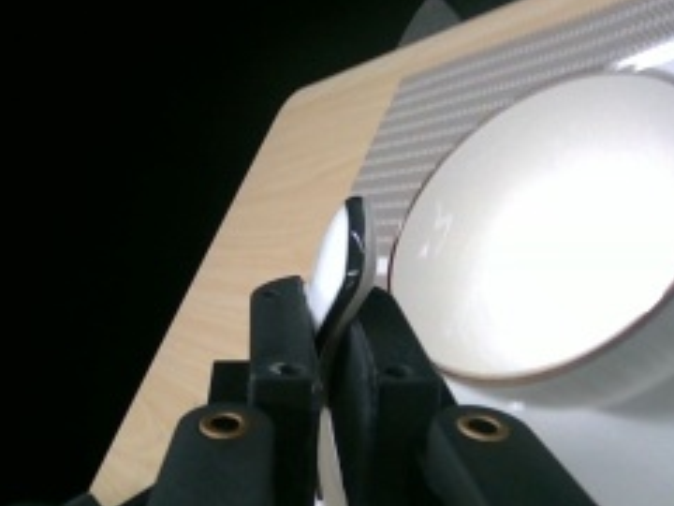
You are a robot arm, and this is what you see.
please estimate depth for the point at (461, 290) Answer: Around 216 mm.
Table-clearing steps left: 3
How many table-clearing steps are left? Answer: There are 3 steps left.
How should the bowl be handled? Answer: Gently, keeping it level.
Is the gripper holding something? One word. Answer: Yes
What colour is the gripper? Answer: The gripper is black.
